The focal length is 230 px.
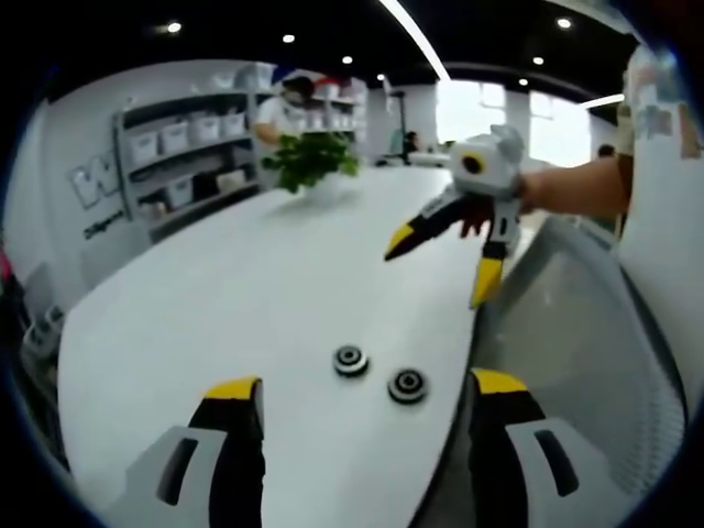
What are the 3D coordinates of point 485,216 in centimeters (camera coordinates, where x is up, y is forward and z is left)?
(7.1, 26.9, -16.4)

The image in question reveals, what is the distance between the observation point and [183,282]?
47.0 centimetres

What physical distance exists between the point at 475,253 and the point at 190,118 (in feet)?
8.914

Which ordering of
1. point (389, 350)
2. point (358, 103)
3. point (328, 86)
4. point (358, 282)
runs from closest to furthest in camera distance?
point (389, 350)
point (358, 282)
point (328, 86)
point (358, 103)

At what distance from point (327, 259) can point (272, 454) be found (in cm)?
39.8

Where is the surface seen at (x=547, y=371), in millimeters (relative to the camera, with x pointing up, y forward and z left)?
(-102, 164, -190)

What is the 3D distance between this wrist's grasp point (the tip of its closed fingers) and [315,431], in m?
0.148

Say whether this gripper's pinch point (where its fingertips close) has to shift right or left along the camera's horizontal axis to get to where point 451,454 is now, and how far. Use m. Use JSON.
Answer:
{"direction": "right", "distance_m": 0.089}

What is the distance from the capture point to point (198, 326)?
339 millimetres

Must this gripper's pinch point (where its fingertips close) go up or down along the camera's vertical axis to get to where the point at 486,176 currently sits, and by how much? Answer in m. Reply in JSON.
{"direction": "up", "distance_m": 0.156}

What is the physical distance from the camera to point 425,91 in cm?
374.0

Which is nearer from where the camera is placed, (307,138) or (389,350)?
(389,350)

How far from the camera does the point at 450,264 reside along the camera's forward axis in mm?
456

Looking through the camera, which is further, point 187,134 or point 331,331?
point 187,134

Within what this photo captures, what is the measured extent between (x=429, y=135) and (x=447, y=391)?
5.129 m

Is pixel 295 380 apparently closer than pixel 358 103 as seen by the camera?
Yes

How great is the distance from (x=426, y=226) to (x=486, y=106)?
5.140m

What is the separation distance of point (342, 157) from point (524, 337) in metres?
0.779

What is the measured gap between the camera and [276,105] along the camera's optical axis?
4.392ft

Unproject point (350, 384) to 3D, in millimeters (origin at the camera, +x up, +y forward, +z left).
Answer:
(-133, 251, 11)

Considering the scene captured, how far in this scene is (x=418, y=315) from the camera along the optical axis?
0.343 m

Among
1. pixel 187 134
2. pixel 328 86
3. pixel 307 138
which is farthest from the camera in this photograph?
pixel 328 86

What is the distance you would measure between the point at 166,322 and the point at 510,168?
0.600 metres

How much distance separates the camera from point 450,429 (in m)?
0.192

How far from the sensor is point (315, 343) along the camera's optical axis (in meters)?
0.308

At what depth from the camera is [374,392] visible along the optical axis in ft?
0.790

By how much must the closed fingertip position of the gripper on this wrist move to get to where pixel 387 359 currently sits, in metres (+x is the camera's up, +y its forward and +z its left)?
(-0.053, 0.164, -0.032)
